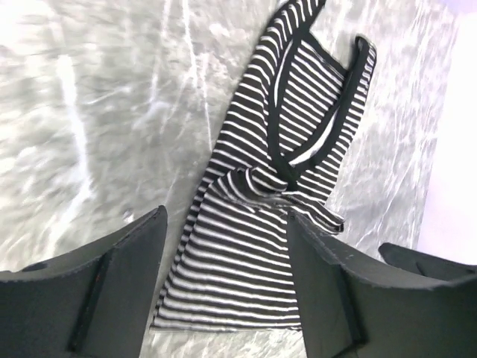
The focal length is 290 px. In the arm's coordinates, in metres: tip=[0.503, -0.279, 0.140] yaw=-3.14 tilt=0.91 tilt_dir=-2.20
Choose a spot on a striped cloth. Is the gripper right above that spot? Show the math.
Striped cloth: at (297, 107)
Going straight down, the gripper lands at: (142, 179)
Offset right in the picture ≈ 0.177 m
Offset up in the picture ≈ 0.065 m
Picture right, in the arm's axes = (cos(yaw), sin(yaw)) = (cos(-3.14), sin(-3.14)) = (-1.000, -0.002)
Picture up, in the arm's axes = (-sin(yaw), cos(yaw)) = (0.002, -1.000)
Move = offset right × picture right + offset up × picture up = 0.177 × (-1.000, -0.002) + 0.065 × (0.002, -1.000) = (-0.177, -0.065) m
Goal = tip + move = (0.503, -0.279) + (-0.177, -0.065) = (0.326, -0.344) m
Distance to move = √((-0.177)² + (-0.065)²) = 0.189 m
Lined up (within 0.02 m)? 0.189 ≥ 0.02, so no
